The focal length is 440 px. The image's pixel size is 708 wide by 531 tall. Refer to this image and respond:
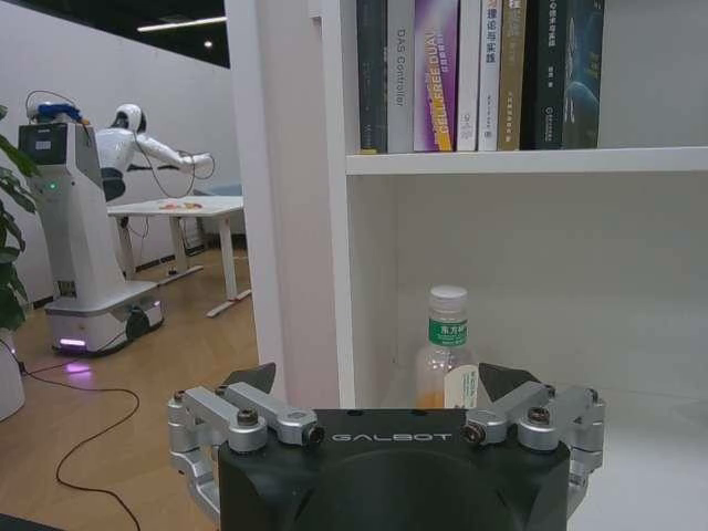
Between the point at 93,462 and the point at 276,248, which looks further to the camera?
the point at 93,462

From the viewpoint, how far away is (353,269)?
423 millimetres

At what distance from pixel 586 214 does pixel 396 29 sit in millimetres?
325

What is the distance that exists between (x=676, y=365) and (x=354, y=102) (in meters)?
0.525

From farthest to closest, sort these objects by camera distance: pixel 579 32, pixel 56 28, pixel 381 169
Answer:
pixel 56 28
pixel 579 32
pixel 381 169

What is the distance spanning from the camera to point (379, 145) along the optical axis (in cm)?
44.2

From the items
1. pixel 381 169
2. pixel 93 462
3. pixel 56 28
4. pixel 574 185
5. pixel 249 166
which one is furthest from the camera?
pixel 56 28

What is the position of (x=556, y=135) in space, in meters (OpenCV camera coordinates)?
(0.176, -0.119, 0.379)

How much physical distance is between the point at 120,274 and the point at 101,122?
5.498ft

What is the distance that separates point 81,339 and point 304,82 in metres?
2.247

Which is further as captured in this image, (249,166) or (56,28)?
(56,28)

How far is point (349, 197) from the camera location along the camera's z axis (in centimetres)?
40.1

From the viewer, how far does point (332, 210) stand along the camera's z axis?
15.86 inches

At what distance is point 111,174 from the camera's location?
7.856 ft

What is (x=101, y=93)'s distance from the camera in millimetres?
3373

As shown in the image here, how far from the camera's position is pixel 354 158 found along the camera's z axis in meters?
0.387

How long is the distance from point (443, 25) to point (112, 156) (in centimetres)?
252.3

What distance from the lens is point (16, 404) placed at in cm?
182.2

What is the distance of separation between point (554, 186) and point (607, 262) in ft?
0.393

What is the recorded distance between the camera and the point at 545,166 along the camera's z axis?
343 millimetres

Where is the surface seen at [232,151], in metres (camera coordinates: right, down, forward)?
(-1.395, -1.359, 4.919)

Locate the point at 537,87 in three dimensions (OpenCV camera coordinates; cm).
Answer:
(15.6, -15.8, 37.2)

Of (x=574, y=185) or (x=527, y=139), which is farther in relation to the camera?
(x=574, y=185)
